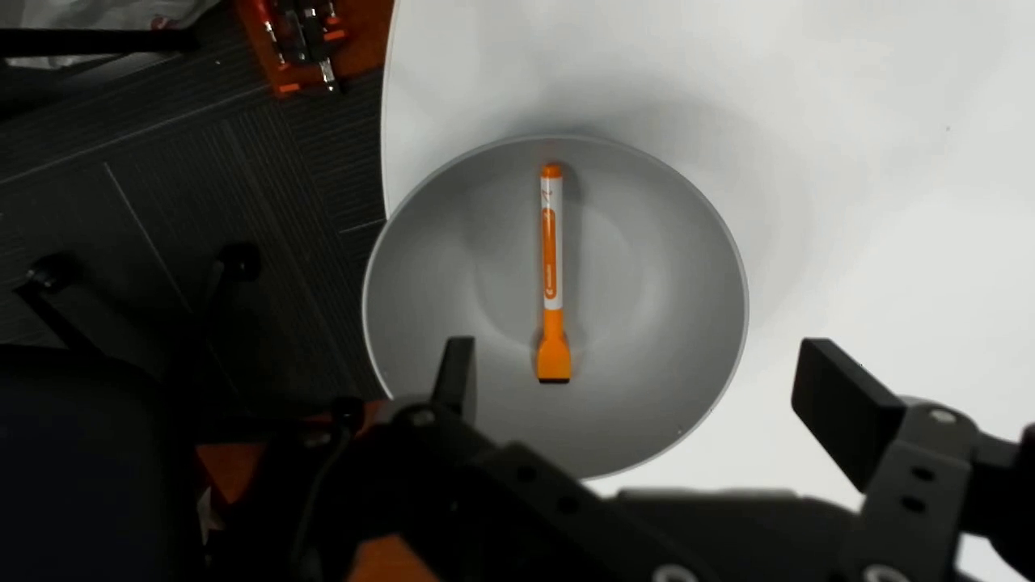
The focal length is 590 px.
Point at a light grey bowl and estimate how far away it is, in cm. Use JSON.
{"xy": [671, 307], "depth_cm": 31.4}
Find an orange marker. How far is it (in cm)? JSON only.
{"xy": [552, 259], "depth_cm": 30.9}
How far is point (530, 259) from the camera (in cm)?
32.1
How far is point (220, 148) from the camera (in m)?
1.03
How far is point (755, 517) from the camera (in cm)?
9.1
